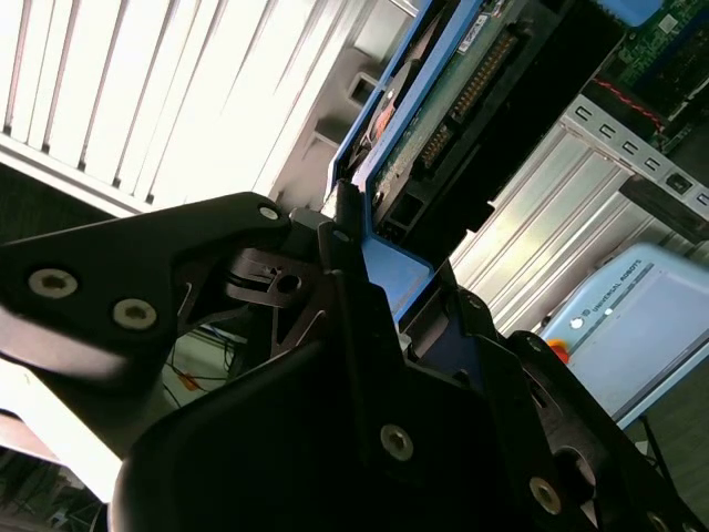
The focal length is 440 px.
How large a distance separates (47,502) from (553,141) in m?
2.670

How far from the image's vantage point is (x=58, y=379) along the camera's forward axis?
67mm

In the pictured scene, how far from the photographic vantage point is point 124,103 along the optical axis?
45.4 centimetres

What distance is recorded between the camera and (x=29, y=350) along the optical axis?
0.065 metres

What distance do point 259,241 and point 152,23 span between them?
418 millimetres

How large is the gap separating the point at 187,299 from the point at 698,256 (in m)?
0.637

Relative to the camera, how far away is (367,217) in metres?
0.141

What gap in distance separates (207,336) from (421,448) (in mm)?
1512

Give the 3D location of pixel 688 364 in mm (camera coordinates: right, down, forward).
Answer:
(452, 137, 585)

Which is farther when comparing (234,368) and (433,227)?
(234,368)

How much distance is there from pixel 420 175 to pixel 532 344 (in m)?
0.058

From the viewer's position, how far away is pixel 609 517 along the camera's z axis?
3.49 inches

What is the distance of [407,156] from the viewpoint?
0.139 meters

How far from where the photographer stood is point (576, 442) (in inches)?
4.05

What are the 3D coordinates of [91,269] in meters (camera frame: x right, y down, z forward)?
(-0.044, 0.001, 0.074)

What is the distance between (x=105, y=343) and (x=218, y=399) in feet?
0.061

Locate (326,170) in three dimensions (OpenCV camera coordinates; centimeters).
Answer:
(-2.9, -10.0, 47.6)

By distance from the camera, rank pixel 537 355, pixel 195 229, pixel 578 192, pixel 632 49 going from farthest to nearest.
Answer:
pixel 578 192 → pixel 632 49 → pixel 537 355 → pixel 195 229

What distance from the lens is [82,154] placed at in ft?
1.593

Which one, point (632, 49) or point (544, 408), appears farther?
point (632, 49)

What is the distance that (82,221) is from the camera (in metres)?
1.430

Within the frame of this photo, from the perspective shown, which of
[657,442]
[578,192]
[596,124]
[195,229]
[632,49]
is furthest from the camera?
[657,442]

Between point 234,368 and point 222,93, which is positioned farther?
point 234,368
